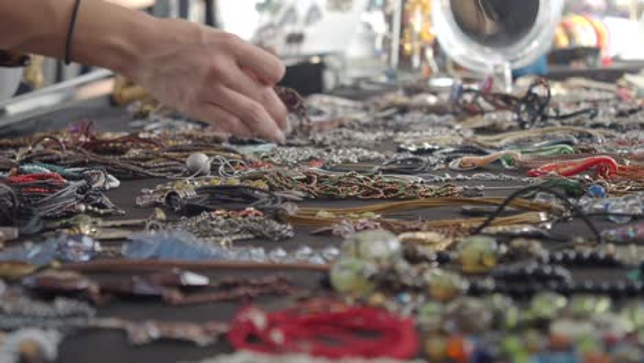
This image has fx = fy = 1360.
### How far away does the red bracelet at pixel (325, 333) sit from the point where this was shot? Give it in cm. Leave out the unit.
63.0

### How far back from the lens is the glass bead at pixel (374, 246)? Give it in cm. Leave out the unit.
68.8

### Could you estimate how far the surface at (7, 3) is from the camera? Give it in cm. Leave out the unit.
81.9

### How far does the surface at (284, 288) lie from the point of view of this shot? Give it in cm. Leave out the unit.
69.3

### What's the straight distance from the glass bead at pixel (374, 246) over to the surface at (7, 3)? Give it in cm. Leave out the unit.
28.8

